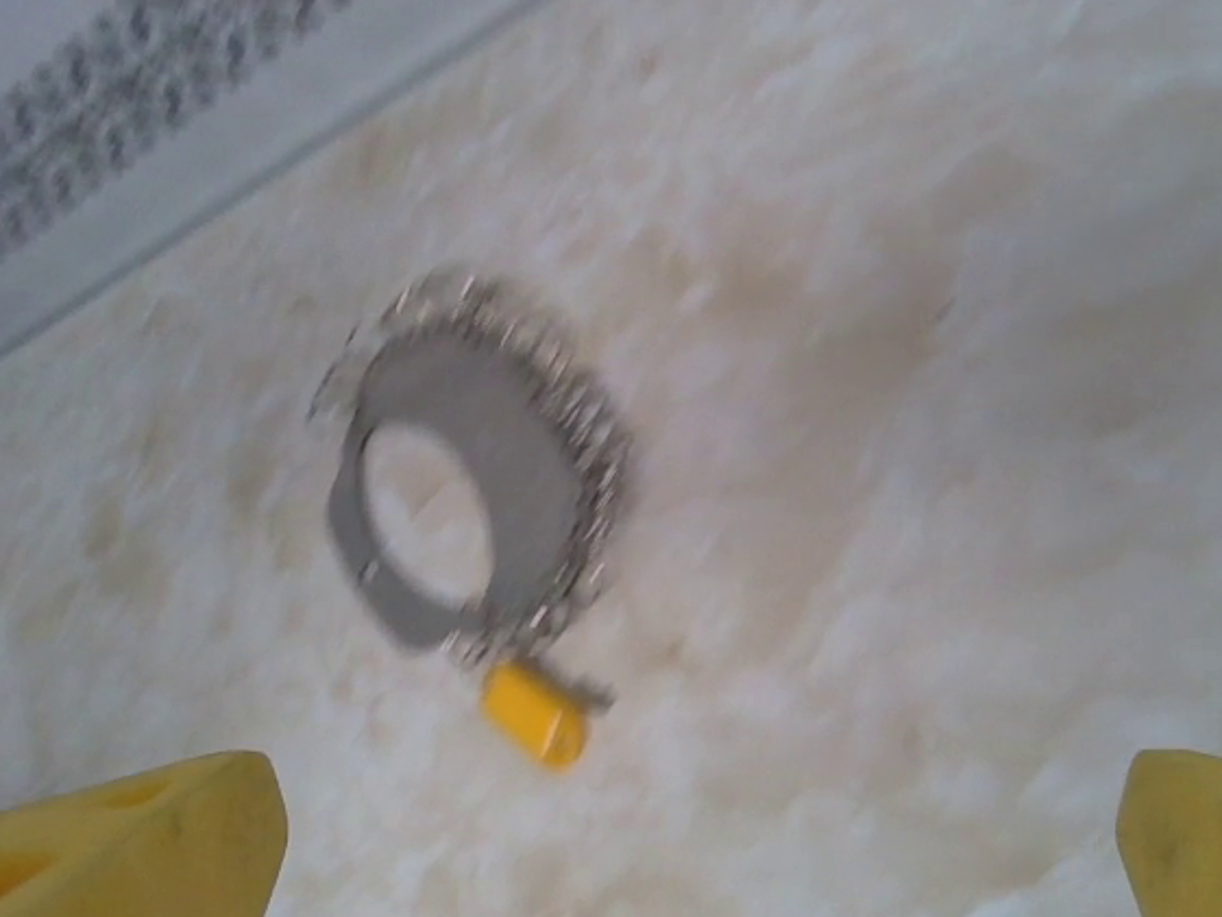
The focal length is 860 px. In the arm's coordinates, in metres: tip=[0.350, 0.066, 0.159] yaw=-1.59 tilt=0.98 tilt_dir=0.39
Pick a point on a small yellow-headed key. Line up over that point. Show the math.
Small yellow-headed key: pixel (539, 713)
Where the gripper would land: (1007, 824)
Offset right in the image ~ -0.143 m
Offset up in the image ~ 0.037 m
Image right, in the arm's axes = (cos(yaw), sin(yaw)) = (cos(-1.59), sin(-1.59)) = (-0.019, -1.000)
Image up, in the arm's axes = (-sin(yaw), cos(yaw)) = (1.000, -0.019)
Move = offset right * image right + offset up * image up = -0.143 * (-0.019, -1.000) + 0.037 * (1.000, -0.019) = (0.040, 0.142) m
Goal = tip + move = (0.350, 0.066) + (0.040, 0.142) = (0.390, 0.208) m
Length of the move = sqrt(0.040**2 + 0.142**2) = 0.148 m
Lined up already (within 0.02 m)? 0.148 >= 0.02, so no
